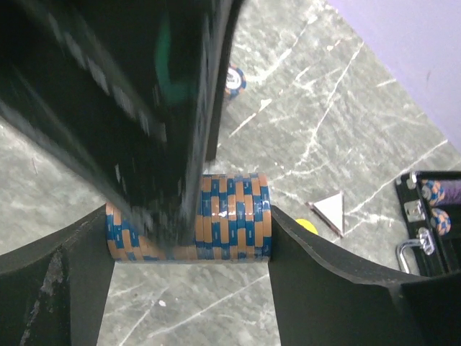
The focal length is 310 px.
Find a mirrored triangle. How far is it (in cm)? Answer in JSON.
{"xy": [328, 208], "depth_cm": 42.4}
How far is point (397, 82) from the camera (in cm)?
58.1
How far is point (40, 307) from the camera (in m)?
0.078
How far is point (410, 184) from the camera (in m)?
0.462
